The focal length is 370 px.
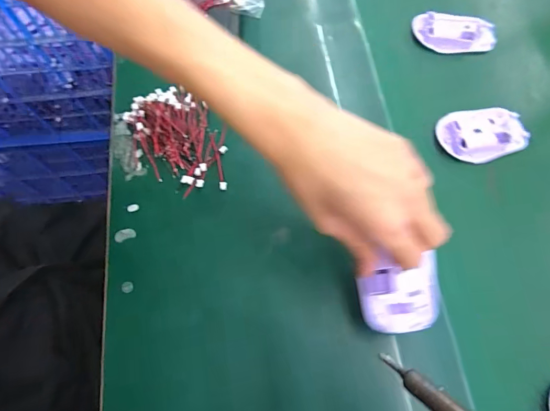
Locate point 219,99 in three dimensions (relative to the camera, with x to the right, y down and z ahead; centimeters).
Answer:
(-3.5, -6.7, 23.2)

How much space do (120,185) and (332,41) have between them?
30.2 cm

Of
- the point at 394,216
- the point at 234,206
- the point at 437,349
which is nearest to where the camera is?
the point at 394,216

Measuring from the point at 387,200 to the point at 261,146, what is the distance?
0.283 ft

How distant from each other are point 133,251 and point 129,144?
123mm

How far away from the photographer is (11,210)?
42.9 cm

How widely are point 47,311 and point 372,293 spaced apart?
1.070 feet

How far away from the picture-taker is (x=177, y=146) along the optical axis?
39.2 centimetres

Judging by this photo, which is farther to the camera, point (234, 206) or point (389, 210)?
point (234, 206)

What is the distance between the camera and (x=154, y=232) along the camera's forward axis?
0.36 meters

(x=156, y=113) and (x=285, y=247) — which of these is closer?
(x=285, y=247)

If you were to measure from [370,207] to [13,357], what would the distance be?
35.7cm

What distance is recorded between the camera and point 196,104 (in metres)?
0.41

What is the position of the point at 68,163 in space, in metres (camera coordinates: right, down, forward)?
(-0.488, -0.099, 0.874)

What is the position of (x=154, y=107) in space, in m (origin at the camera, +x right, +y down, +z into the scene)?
(-0.132, -0.108, 0.405)

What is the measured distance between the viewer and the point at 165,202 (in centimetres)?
37.2

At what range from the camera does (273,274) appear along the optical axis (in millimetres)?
342

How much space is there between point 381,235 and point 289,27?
1.074ft

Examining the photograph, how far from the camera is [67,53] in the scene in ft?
1.94

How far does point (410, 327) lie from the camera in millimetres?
284

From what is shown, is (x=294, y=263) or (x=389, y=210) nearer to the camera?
(x=389, y=210)

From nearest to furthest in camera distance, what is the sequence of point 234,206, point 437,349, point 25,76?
point 437,349 → point 234,206 → point 25,76

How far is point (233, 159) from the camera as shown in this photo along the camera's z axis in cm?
38.4
